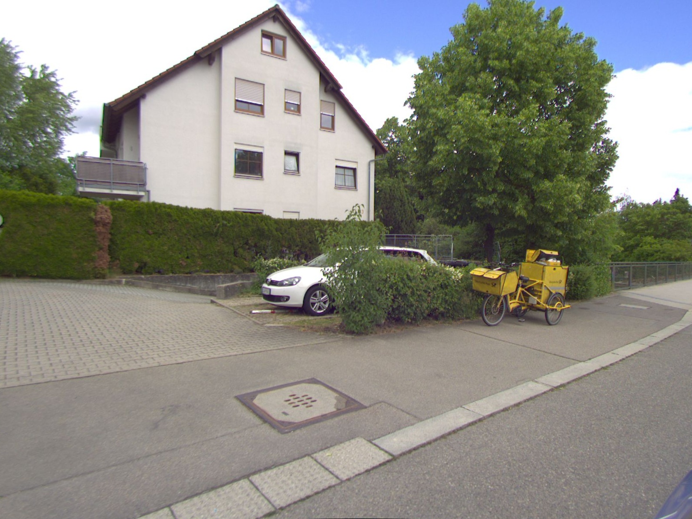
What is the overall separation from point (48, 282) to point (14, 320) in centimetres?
595

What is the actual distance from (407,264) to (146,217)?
35.1ft

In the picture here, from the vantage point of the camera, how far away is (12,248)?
12275 mm

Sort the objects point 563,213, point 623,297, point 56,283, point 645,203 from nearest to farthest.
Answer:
point 563,213, point 56,283, point 623,297, point 645,203

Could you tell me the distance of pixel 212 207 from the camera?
60.4ft

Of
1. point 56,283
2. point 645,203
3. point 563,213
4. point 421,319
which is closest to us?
point 421,319

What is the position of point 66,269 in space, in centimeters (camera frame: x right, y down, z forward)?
(-826, 27, 1302)

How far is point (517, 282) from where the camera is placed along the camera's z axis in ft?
29.6

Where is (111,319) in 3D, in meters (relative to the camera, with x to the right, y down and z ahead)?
(-4.00, 0.99, 7.50)

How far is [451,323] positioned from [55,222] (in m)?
11.6

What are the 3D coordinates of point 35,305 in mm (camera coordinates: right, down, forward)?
(-5985, 846, 8537)

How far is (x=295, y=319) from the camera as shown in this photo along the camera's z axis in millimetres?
8189

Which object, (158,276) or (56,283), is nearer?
(56,283)

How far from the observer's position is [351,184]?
22.3 metres

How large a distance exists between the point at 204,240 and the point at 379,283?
1043cm

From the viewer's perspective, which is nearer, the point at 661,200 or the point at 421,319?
the point at 421,319

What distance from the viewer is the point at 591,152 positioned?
10196mm

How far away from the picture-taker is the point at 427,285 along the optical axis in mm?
7701

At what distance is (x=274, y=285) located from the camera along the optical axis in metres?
9.06

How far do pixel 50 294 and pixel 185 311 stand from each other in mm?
3659

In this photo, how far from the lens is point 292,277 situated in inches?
348

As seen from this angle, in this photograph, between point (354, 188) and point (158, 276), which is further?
point (354, 188)

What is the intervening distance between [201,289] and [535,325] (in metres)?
11.1
